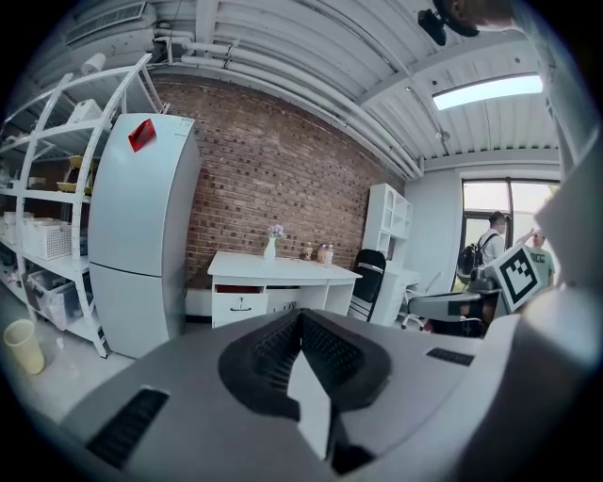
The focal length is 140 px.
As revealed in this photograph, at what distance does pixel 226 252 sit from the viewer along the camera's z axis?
3.909ft

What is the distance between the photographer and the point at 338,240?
5.965ft

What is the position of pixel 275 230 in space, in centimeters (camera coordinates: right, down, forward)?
(-22.4, -8.2, 121.4)

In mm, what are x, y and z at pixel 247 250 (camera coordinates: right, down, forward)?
(-522, 108, 1319)

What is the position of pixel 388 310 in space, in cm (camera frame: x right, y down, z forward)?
(105.3, 85.6, 146.7)

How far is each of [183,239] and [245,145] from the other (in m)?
1.024

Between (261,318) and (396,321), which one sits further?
(396,321)

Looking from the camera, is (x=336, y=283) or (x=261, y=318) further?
(x=336, y=283)

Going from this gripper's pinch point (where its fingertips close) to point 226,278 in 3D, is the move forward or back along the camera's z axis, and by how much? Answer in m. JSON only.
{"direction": "forward", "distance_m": 0.643}

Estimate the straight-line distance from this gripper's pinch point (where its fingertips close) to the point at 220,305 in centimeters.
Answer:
75.6

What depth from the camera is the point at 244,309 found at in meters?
0.715

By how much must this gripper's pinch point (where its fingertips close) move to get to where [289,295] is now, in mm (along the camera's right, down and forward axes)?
(-131, 525, 1312)

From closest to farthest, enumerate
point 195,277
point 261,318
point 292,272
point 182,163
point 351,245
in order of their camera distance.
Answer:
point 261,318 → point 182,163 → point 292,272 → point 195,277 → point 351,245

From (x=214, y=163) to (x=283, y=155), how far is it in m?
0.686

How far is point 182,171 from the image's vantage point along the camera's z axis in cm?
62.6

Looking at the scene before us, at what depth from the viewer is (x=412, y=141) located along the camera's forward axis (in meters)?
1.781

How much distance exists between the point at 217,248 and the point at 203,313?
0.662m

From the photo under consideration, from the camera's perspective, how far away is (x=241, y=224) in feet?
4.164

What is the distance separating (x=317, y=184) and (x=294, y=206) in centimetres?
41.3

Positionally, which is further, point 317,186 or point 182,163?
point 317,186

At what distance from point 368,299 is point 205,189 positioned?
2083mm

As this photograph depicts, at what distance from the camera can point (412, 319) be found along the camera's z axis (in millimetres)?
1717

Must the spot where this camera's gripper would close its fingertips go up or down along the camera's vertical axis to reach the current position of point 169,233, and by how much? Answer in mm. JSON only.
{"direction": "up", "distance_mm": 85}

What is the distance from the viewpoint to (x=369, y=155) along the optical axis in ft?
6.455

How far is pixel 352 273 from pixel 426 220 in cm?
205.9

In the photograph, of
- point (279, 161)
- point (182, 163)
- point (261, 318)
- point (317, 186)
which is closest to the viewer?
point (261, 318)

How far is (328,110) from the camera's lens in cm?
138.8
